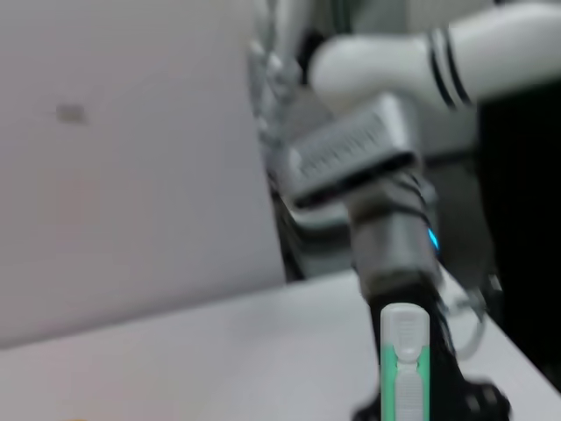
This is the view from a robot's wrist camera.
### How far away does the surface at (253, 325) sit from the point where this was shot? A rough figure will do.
0.64 m

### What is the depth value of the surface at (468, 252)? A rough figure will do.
2.27 m

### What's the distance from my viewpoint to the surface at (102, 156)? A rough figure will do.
0.64 m

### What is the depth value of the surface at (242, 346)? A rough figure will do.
0.61 m

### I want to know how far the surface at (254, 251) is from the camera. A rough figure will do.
0.73 m

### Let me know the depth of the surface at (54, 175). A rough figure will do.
0.63 m

